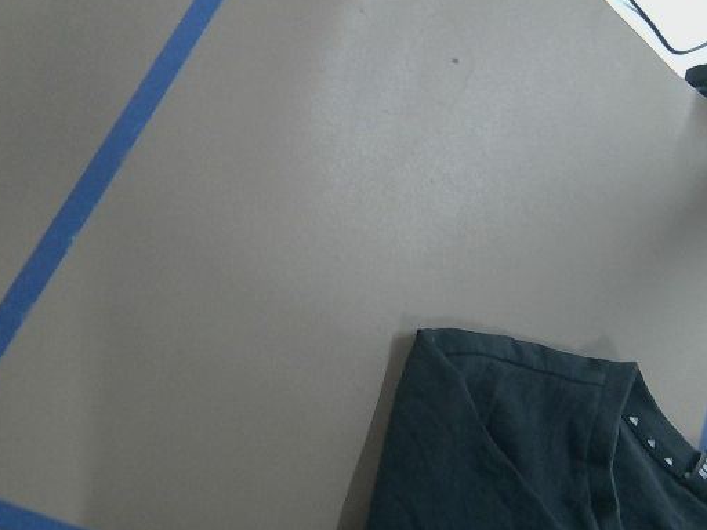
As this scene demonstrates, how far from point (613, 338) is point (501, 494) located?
0.417 feet

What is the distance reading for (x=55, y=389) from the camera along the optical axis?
0.243 meters

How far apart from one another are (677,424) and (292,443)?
269 mm

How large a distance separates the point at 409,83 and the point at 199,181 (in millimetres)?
126

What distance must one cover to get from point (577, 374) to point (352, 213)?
16.2cm

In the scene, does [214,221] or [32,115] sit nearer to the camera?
[32,115]

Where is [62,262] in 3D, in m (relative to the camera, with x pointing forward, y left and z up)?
(0.251, 0.111, 0.001)

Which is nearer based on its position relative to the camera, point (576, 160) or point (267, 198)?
point (267, 198)

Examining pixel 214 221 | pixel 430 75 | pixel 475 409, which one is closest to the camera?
pixel 214 221

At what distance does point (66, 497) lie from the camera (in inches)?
9.44

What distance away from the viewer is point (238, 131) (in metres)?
0.292

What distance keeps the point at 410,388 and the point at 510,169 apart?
0.143 meters

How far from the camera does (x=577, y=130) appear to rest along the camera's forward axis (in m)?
0.394

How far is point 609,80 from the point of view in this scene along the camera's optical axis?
0.413 metres

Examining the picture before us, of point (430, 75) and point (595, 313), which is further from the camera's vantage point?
point (595, 313)

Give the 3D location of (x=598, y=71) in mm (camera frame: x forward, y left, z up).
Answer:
(409, -156, 123)

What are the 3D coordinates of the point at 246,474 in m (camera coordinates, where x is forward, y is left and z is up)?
(0.272, 0.046, -0.089)

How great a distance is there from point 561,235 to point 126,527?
27.5 cm

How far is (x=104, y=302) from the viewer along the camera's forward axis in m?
0.256

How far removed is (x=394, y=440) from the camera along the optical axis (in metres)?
0.297

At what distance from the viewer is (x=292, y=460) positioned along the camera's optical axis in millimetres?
282

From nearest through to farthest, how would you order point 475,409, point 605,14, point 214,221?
point 214,221, point 475,409, point 605,14

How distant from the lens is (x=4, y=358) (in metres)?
0.237
